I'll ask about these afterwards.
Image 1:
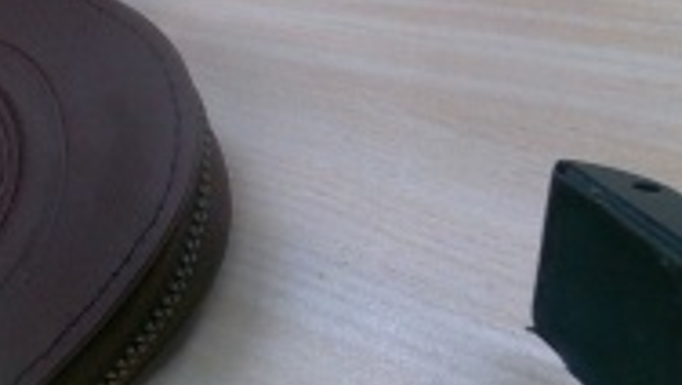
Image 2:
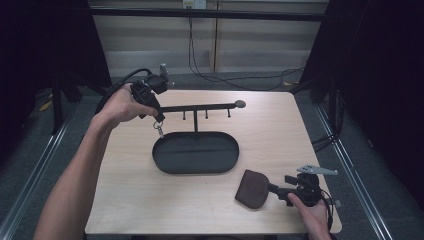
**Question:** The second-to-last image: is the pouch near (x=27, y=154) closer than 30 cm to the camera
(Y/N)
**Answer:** Y

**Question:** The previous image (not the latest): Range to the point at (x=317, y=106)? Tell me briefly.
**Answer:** Looks like 16.3 cm.

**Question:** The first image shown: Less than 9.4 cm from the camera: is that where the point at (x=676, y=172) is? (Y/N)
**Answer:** N

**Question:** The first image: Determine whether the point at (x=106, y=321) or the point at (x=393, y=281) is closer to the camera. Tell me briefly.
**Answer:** Closer: the point at (x=106, y=321)

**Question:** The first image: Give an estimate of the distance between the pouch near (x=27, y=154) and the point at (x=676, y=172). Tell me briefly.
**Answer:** I'd say 11.1 cm.

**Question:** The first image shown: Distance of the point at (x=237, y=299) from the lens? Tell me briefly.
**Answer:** Maybe 14.6 cm.

